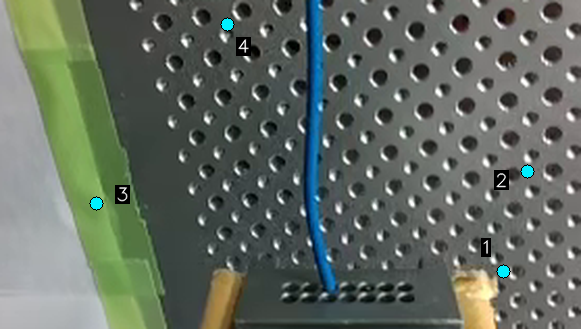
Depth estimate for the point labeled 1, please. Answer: about 33.7 centimeters
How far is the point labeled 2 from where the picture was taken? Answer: about 31.0 centimeters
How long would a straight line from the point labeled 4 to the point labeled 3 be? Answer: about 13.4 centimeters
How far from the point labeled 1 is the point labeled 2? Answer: about 6.2 centimeters
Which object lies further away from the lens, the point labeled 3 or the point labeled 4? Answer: the point labeled 3
